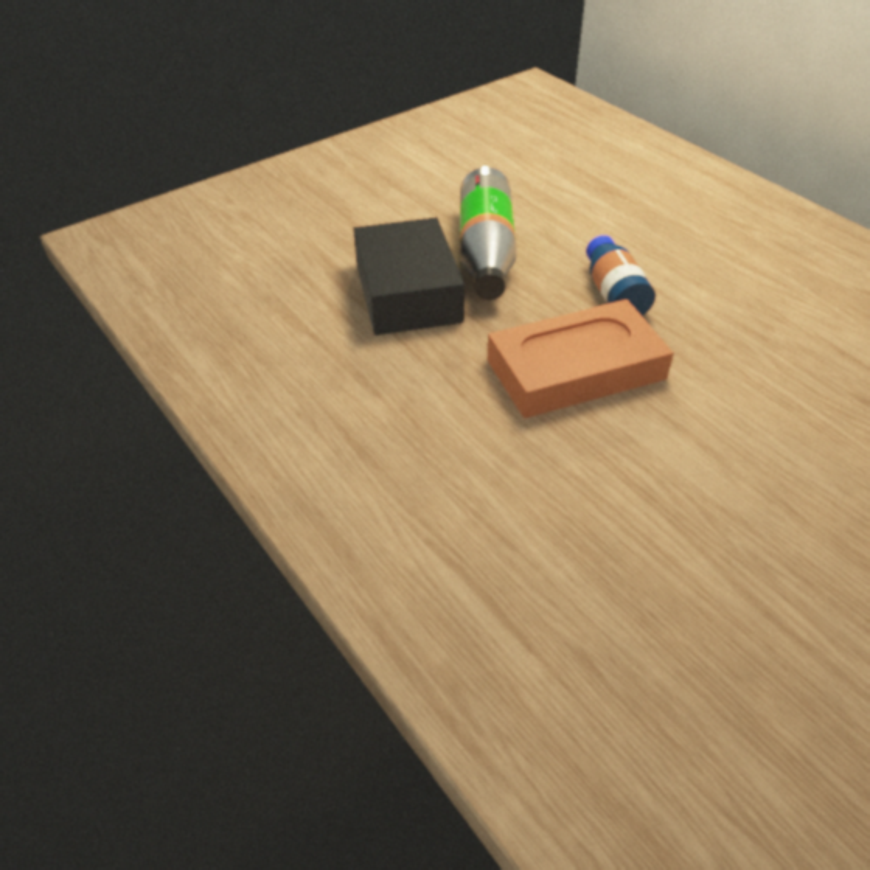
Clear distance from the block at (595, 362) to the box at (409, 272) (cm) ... 5.6
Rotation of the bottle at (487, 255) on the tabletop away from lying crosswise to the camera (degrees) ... 89
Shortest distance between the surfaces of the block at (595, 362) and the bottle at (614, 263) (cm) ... 0.5
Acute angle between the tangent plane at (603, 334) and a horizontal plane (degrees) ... 0
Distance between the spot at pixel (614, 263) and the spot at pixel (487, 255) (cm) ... 12.2
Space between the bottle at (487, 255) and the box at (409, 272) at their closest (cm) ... 1.3
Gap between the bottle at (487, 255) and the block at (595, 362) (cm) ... 6.0
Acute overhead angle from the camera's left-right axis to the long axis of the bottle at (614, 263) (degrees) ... 78
